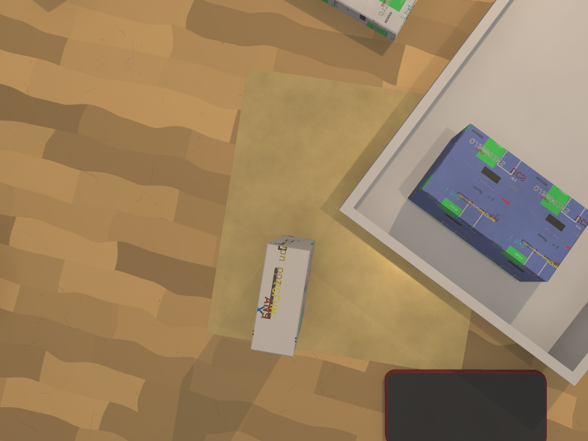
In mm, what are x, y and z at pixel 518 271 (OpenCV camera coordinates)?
(209, 47, 624)

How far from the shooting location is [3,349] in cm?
70.0

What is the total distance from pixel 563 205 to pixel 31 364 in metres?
0.548

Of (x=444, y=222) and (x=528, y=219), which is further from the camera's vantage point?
(x=444, y=222)

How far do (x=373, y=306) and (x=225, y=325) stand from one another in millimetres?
152

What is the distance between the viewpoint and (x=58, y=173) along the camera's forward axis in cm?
69.2

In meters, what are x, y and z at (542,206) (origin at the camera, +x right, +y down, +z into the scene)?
(0.220, -0.013, 0.596)

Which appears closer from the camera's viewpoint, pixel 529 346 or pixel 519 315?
pixel 529 346

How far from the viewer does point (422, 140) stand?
2.190 ft

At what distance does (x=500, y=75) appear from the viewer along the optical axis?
662mm

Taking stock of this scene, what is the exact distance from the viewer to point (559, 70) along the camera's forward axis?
65.9 cm

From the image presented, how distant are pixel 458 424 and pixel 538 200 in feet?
0.780

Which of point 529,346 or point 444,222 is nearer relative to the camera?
point 529,346

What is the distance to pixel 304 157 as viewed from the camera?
67.8 cm

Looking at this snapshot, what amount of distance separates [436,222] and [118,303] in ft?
1.096

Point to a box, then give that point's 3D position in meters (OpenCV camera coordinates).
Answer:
[282,295], at (-0.009, 0.057, 0.510)

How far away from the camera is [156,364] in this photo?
0.691 meters

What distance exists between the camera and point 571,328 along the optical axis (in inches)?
25.77
